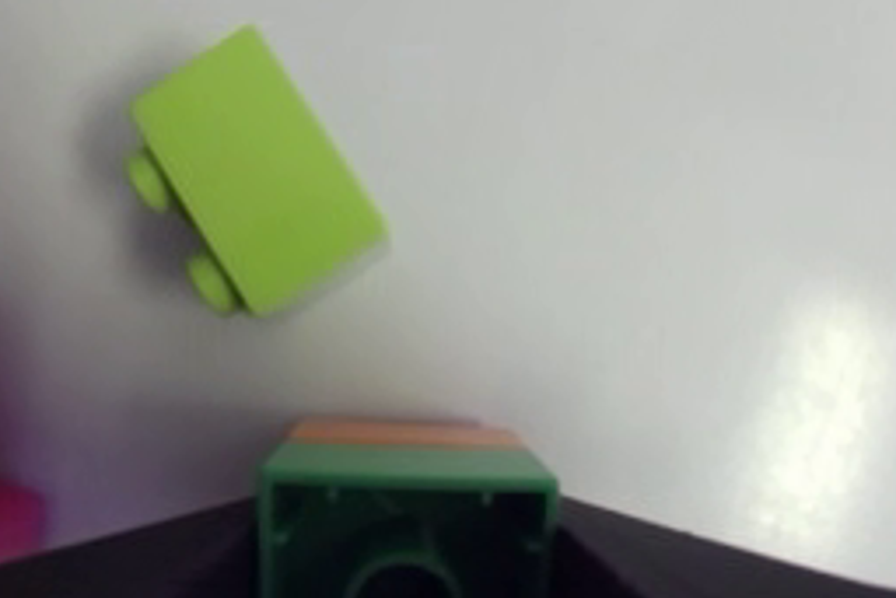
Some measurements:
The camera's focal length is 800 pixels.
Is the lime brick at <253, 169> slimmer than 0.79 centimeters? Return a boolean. False
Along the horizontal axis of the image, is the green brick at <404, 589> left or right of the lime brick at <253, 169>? Right.
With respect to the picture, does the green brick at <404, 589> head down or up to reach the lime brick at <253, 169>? Up.
